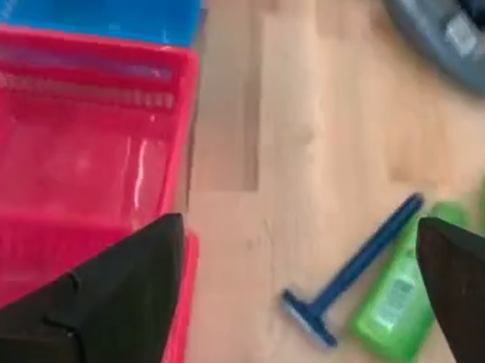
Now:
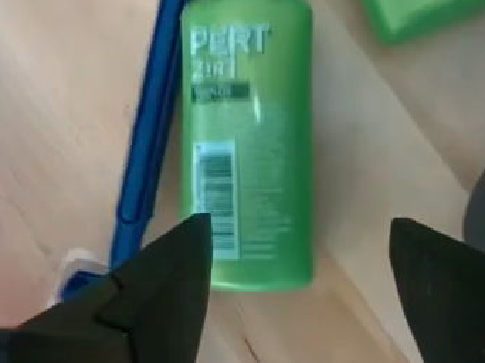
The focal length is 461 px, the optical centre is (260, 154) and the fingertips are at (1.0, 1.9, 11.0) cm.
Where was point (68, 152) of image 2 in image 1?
[314, 235]
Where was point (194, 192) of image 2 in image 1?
[388, 290]
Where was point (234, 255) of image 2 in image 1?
[389, 327]
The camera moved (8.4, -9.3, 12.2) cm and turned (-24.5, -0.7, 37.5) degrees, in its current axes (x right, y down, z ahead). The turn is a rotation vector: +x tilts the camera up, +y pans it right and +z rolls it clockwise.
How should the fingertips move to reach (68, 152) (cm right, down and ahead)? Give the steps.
Match in image 1: (314, 235)
Lens distortion: small
Corrected for the turn = (314, 235) rotated by (24.5, 0.7, -37.5) degrees = (296, -5)
Shift in x = 296 − 68 = 228 px
Pixels from centre = 296 − 260 = 36 px
Depth = (focal length × move right − pixels from centre × move ahead) ÷ shift = (461 × 8.4 − 36 × 12.2) ÷ 228 = (3872.4 − 439.2) ÷ 228 = 3433.2 ÷ 228 = 15.1 cm
Right of the camera = (x − centre x) × depth ÷ focal length = (68 − 260) × 15.1 ÷ 461 = -6.3 cm
Down from the camera = (y − centre y) × depth ÷ focal length = (152 − 154) × 15.1 ÷ 461 = -0.1 cm
Offset = (right, down, depth) − fingertips = (-6.3, -0.1, 15.1) − (1.0, 1.9, 11.0) = (-7.3, -2.0, 4.1) cm
Is that point where the fingertips would close? no
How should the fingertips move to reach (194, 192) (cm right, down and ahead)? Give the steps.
Match in image 1: (388, 290)
Lens distortion: small
Corrected for the turn = (388, 290) rotated by (24.5, 0.7, -37.5) degrees = (388, -6)
Shift in y = -6 − 192 = -198 px
Pixels from centre = -6 − 154 = -160 px
Depth = (focal length × move down − pixels from centre × move ahead) ÷ shift = (461 × (-9.3) − (-160) × 12.2) ÷ (-198) = (-4287.3 − (-1952)) ÷ (-198) = -2335.3 ÷ (-198) = 11.8 cm
Right of the camera = (x − centre x) × depth ÷ focal length = (194 − 260) × 11.8 ÷ 461 = -1.7 cm
Down from the camera = (y − centre y) × depth ÷ focal length = (192 − 154) × 11.8 ÷ 461 = 1.0 cm
Offset = (right, down, depth) − fingertips = (-1.7, 1.0, 11.8) − (1.0, 1.9, 11.0) = (-2.7, -0.9, 0.8) cm
Is that point where the fingertips would close? maybe
